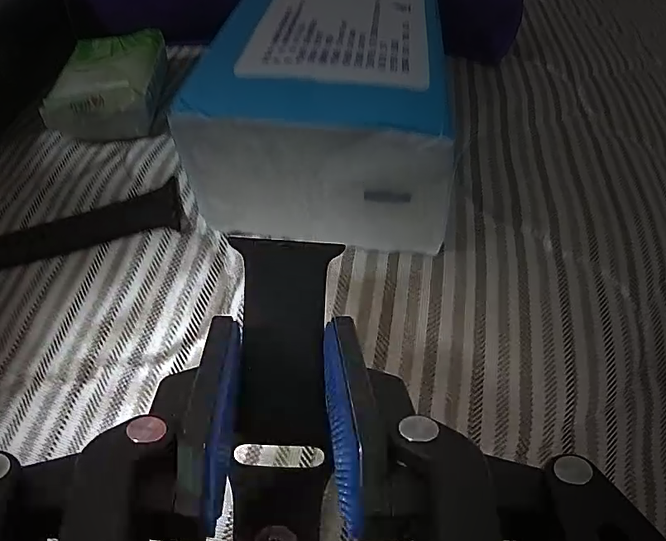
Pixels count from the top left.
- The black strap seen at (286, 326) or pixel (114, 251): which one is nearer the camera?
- The black strap seen at (286, 326).
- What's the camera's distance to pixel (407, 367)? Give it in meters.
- About 0.162 m.
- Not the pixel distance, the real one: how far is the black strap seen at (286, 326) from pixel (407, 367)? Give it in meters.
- About 0.054 m.
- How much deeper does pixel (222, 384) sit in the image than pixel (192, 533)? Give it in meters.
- About 0.024 m.
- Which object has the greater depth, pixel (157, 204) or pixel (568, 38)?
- Pixel (568, 38).
